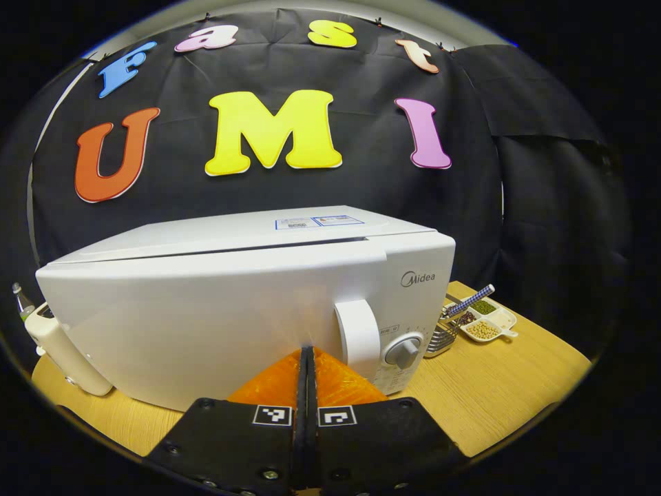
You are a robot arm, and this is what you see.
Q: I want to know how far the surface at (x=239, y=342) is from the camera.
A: 4.9in
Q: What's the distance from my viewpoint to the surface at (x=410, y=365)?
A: 6.4in
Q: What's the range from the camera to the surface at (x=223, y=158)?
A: 17.6in
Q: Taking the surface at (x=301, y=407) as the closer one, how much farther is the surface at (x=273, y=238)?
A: 3.1in
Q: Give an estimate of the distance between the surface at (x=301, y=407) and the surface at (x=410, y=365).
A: 5.1in
